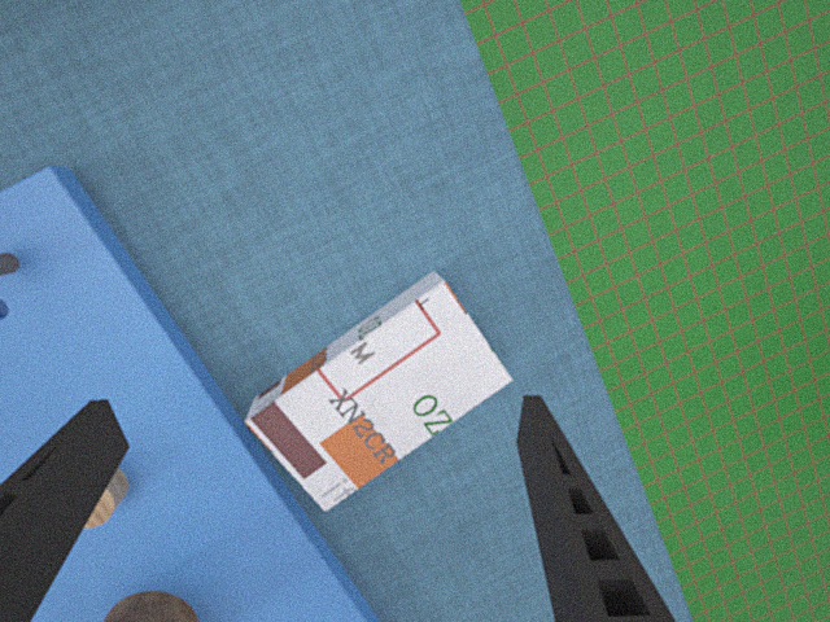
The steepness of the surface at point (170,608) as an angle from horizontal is 90 degrees.
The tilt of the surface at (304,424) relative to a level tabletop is 0 degrees.
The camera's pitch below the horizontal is 75 degrees.
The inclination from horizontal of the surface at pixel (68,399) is 0 degrees.
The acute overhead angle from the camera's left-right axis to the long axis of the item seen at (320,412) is 35 degrees.
